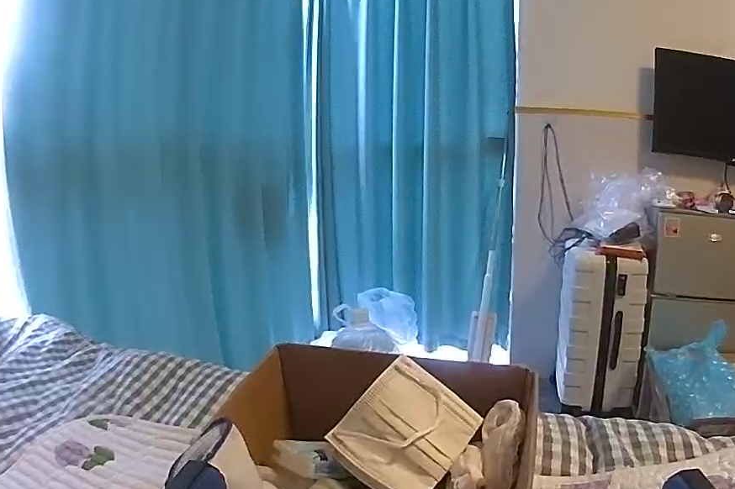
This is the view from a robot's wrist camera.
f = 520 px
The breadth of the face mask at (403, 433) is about 0.085 m.
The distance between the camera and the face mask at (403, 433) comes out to 0.375 m.
